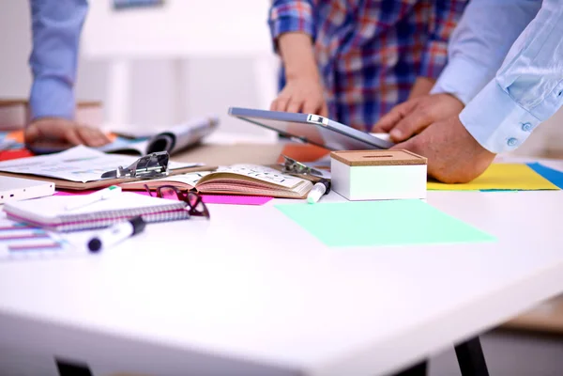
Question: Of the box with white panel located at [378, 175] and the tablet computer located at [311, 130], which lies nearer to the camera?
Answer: box with white panel

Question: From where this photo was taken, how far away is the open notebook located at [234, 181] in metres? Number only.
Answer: 1.017

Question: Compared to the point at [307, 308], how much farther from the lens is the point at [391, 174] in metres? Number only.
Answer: 0.293

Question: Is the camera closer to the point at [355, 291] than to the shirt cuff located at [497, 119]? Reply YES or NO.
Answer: YES

